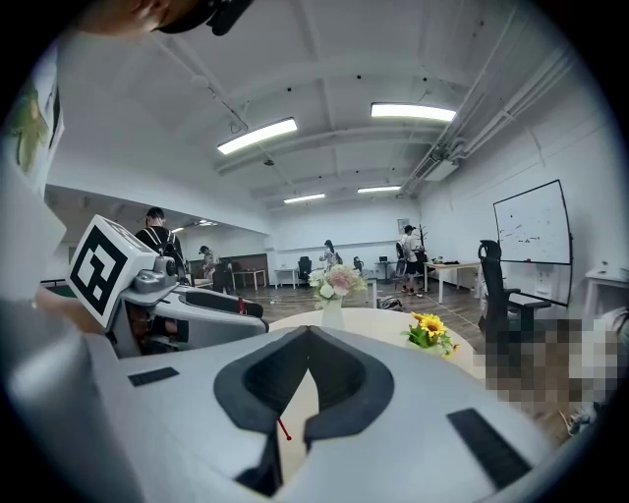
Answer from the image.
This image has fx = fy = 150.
<question>What distance separates the spot at pixel x=264, y=195 from the camera in centimetres? Leave out the unit.</question>
<answer>437</answer>
<question>What distance separates the spot at pixel x=367, y=141 from the camera in centimetres? Leave out the unit.</question>
<answer>247</answer>
<question>What distance separates the spot at pixel x=200, y=179 from the camera in centimetres? Leave out the unit.</question>
<answer>254</answer>
<question>What distance separates the spot at pixel x=349, y=119 from the camera in centimetres? Leave out the unit.</question>
<answer>214</answer>
<question>What distance separates the spot at pixel x=310, y=146 from the camera in centimetres? Leave out the unit.</question>
<answer>262</answer>
<question>What distance separates the spot at pixel x=355, y=204 from the camera in centimetres? Leave out the unit.</question>
<answer>491</answer>
<question>Quick one: depth of the spot at pixel x=203, y=241 in centimetres? Leave out the unit.</question>
<answer>460</answer>
<question>How far is the spot at pixel x=203, y=241 located from the spot at pixel x=355, y=204 in centimetres? Leave out the unit.</question>
<answer>553</answer>
